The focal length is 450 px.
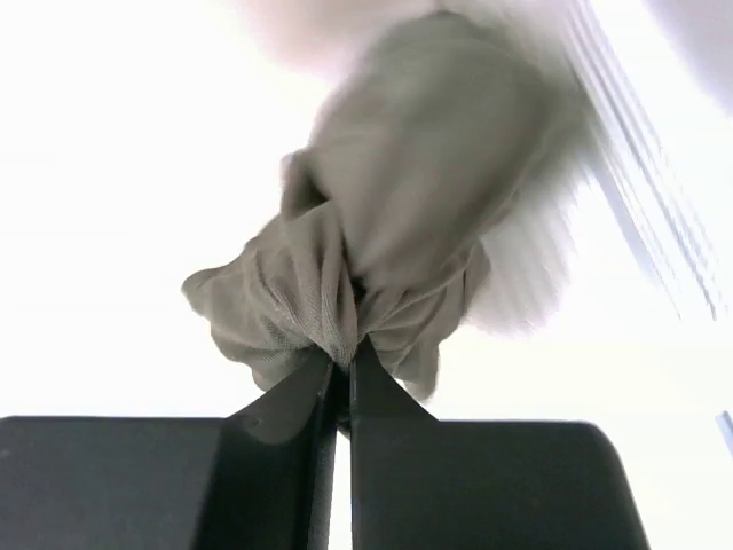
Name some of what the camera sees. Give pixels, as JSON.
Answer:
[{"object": "cloth", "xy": [389, 228]}]

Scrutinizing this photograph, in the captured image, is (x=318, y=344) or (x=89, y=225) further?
(x=89, y=225)

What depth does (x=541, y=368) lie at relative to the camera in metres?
0.368

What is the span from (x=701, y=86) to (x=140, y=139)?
1.397ft

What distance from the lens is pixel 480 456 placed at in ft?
0.104

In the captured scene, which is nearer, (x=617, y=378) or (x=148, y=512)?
(x=148, y=512)

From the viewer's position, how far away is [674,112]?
12.02 inches

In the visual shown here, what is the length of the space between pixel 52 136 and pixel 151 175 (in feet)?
0.296

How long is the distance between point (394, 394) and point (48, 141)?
0.394 m

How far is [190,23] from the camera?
297 mm

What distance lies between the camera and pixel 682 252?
33.4cm

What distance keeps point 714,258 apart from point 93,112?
1.536ft

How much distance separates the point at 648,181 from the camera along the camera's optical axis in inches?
13.49

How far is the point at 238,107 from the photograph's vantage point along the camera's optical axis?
1.292ft

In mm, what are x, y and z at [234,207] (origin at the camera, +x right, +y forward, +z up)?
(-120, 406, 67)

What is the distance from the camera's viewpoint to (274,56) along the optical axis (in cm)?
35.5

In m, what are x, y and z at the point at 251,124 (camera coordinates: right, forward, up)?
(-0.103, 0.399, 0.141)

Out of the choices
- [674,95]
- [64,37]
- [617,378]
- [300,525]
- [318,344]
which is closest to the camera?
[300,525]
